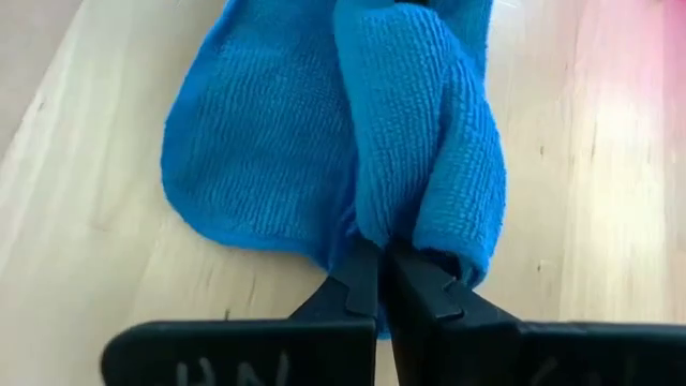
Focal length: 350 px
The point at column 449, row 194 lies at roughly 10 cm from the camera.
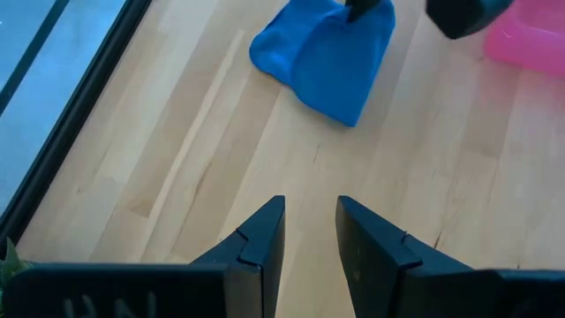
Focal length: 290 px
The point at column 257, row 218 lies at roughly 8 cm from the camera.
